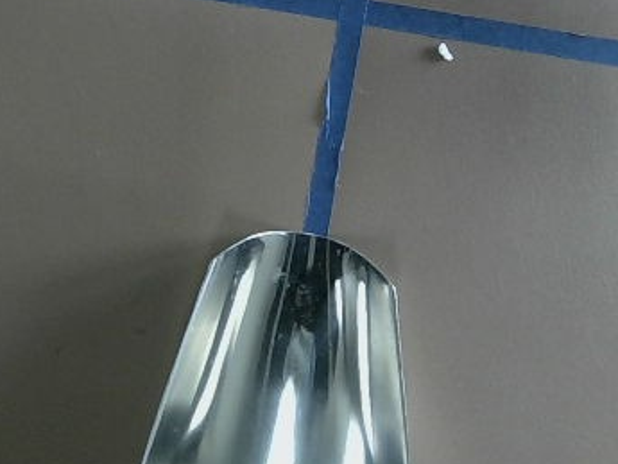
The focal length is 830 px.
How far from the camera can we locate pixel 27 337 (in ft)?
1.068

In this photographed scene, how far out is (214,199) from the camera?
322 millimetres

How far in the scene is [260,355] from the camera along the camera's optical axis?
1.005 feet

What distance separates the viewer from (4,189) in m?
0.321

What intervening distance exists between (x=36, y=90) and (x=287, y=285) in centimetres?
12.3

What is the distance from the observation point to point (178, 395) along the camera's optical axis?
30.3 cm

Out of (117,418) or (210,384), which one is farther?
(117,418)

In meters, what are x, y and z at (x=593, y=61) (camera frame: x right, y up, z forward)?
(0.111, 0.066, 0.320)

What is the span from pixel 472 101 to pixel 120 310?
0.159m

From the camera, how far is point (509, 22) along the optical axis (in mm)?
318

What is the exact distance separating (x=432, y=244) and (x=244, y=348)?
0.084 m

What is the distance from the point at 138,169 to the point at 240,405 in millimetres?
98

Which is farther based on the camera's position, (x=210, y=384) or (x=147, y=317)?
(x=147, y=317)

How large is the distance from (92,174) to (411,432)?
161 millimetres

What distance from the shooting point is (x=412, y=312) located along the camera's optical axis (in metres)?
0.327

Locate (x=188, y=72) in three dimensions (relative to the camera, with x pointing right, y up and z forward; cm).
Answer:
(-4.7, 6.2, 31.8)

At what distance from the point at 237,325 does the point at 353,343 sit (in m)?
0.044

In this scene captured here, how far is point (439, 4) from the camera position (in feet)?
1.042

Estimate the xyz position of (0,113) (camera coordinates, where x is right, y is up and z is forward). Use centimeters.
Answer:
(-11.9, 4.6, 31.9)

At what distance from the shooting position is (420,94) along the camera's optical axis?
32.0cm
